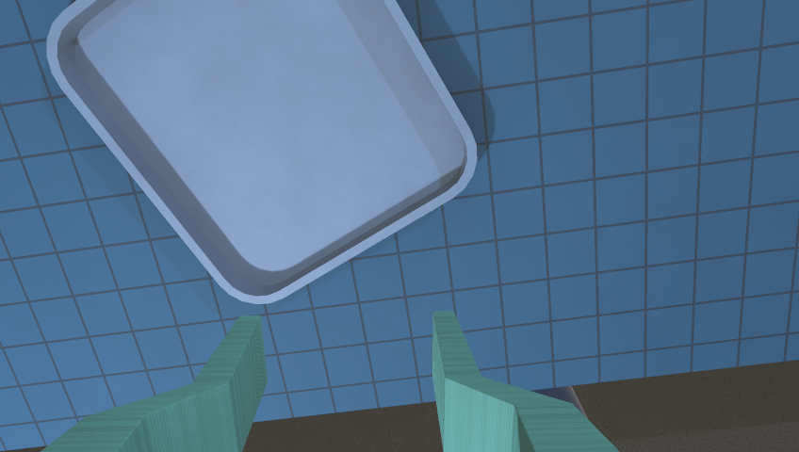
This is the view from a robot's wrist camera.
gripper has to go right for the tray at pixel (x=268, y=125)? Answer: No.
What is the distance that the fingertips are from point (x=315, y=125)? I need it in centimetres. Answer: 21.6cm.
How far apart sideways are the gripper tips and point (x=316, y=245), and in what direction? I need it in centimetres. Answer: Left: 3.8cm.
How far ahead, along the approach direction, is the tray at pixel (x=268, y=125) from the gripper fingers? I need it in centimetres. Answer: 21.3cm.
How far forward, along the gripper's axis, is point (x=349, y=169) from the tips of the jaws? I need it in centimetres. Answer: 21.1cm.
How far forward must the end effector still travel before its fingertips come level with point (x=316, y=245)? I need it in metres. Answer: 0.212m.
